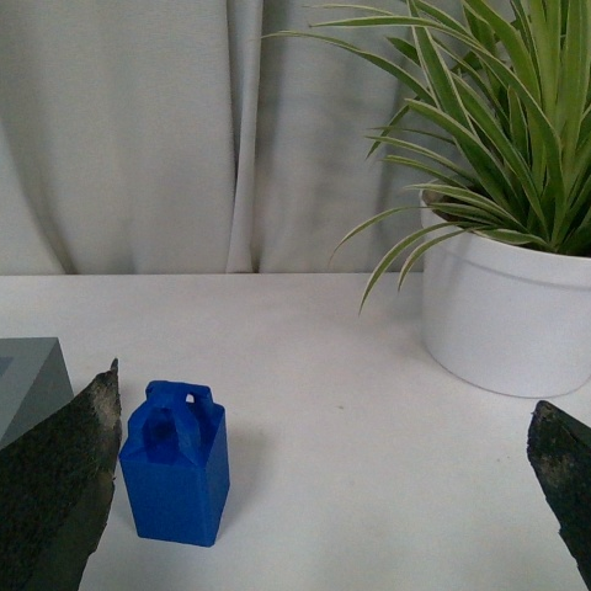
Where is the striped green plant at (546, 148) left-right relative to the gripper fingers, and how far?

Right 16.5 centimetres

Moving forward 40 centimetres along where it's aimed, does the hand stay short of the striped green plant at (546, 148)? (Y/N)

N

